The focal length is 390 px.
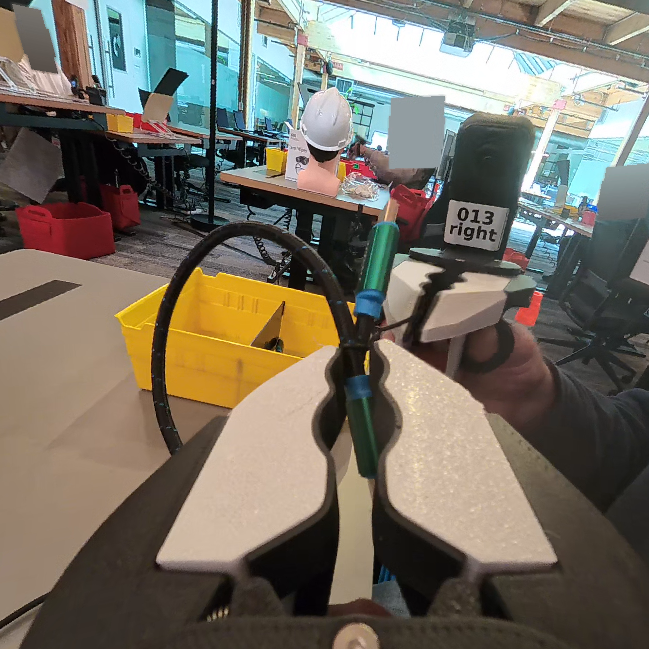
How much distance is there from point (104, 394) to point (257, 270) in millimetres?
2805

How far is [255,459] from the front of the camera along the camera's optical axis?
80mm

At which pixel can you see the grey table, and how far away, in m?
(18, 417), 0.443 m

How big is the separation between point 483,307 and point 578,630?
14.0cm

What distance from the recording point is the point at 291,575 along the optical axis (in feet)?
0.213

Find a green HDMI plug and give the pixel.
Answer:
(361,432)

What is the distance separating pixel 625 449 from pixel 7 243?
349.8cm

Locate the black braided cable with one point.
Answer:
[160,334]

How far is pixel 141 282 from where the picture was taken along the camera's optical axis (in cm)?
83.2

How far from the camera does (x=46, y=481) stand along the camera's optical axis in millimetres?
372

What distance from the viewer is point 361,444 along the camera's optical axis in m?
0.124

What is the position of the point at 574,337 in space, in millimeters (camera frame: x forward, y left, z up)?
(3019, -2041, -120)

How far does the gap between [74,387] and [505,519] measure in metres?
0.555

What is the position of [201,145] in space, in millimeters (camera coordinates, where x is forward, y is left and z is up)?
(4192, 1141, 1672)

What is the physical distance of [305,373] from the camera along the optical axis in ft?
0.356

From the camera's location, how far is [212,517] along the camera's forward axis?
0.221 ft

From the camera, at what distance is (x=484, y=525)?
0.061m
